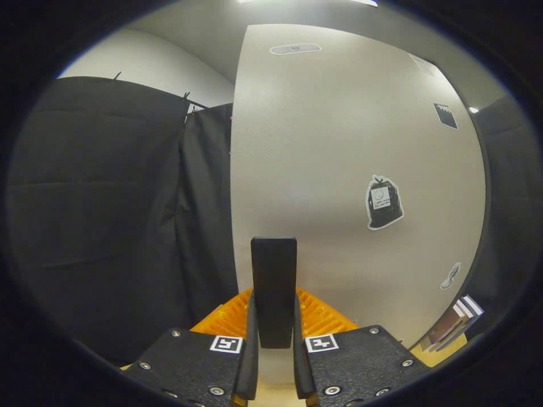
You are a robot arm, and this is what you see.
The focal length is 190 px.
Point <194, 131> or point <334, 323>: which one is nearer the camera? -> Point <334, 323>
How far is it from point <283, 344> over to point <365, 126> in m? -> 0.240m
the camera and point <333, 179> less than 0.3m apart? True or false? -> True
